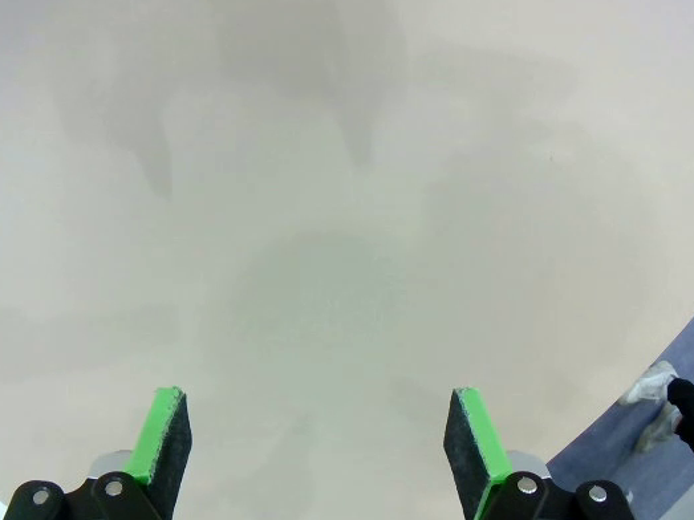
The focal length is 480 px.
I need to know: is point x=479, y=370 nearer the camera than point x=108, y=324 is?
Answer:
no
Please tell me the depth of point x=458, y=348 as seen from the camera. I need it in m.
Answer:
0.260 meters
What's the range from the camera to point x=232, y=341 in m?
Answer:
0.231 meters
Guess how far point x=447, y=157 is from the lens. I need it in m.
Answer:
0.226 meters
